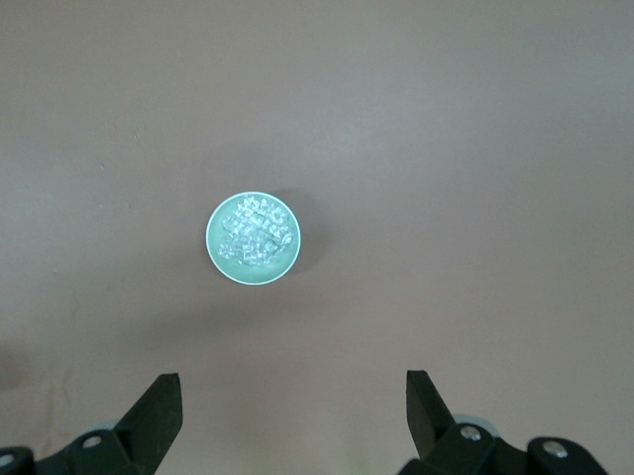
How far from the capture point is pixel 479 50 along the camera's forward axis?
1.861 ft

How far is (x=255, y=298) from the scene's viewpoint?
608mm

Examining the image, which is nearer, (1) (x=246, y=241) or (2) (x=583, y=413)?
(1) (x=246, y=241)

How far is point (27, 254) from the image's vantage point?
1.919 feet

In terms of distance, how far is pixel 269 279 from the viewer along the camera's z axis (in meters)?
0.56

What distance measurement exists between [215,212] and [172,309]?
0.19 meters

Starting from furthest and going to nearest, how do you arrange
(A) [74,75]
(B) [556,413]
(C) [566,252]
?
(B) [556,413]
(C) [566,252]
(A) [74,75]

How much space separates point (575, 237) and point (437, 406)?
62.6cm

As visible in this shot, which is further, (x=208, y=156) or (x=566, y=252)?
(x=566, y=252)

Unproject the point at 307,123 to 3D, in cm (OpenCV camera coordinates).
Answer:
(-1.7, -17.4, 57.4)

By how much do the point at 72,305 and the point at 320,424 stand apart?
44.5 cm

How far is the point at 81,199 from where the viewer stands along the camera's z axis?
0.58m

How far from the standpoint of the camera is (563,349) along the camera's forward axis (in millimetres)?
643

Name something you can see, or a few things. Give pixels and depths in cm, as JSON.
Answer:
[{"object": "bowl", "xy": [214, 239], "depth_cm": 55.5}, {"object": "ice", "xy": [256, 234], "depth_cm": 57.0}]

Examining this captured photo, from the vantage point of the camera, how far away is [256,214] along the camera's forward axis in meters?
0.56

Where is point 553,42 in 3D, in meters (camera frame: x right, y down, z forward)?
(0.351, -0.296, 0.569)

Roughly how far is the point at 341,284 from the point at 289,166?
0.658 feet

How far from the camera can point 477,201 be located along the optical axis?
0.60 m
